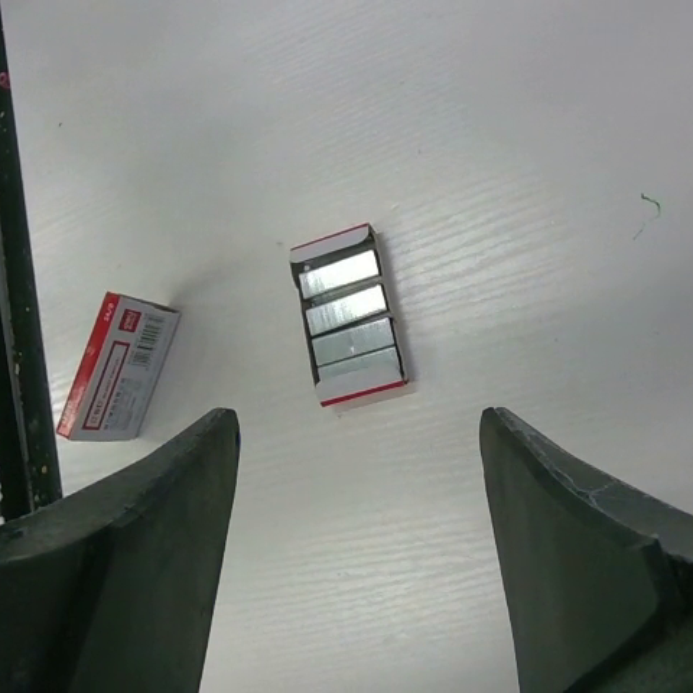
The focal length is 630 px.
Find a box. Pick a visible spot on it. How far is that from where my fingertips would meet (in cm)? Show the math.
Where the fingertips would meet: at (358, 419), depth ≈ 15.0 cm
Box: at (136, 324), depth ≈ 28.5 cm
Ahead = object depth - fingertip depth = 28.5 - 15.0 = 13.5 cm
Right of the fingertips ≈ -10.3 cm
Down from the fingertips ≈ -2.8 cm
Straight-line distance = sqrt(ahead^2 + right^2 + down^2) = sqrt(13.5^2 + (-10.3)^2 + (-2.8)^2) = 17.2 cm
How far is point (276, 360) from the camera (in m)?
0.29
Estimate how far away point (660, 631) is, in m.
0.06
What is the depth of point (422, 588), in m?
0.25
